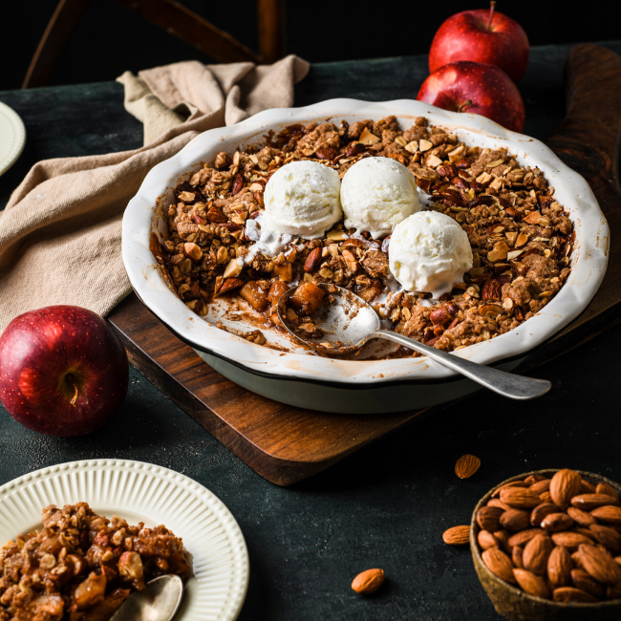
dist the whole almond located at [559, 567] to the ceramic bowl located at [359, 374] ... 14 cm
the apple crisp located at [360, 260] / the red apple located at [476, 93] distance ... 20 cm
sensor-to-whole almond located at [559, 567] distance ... 47 cm
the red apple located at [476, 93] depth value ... 77 cm
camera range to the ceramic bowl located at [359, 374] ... 54 cm
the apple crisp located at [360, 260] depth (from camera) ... 64 cm
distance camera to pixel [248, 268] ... 66 cm
